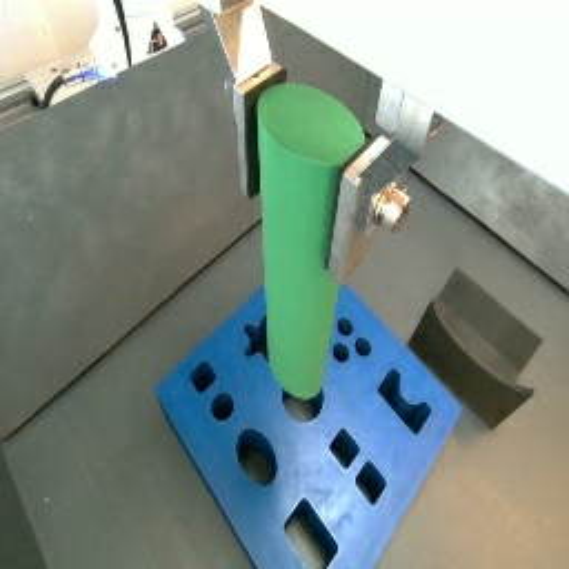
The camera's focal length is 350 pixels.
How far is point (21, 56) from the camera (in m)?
0.612
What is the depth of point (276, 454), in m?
0.330
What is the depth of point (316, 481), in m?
0.321
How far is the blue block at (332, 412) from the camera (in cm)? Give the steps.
Actual size ≈ 22.8 cm
Edges: (225, 511), (403, 347)
Apparent size = √((403 - 225)² + (511 - 347)²) = 242 px
Distance from the camera = focal length × actual size / apparent size = 350 × 22.8 / 242 = 33.0 cm
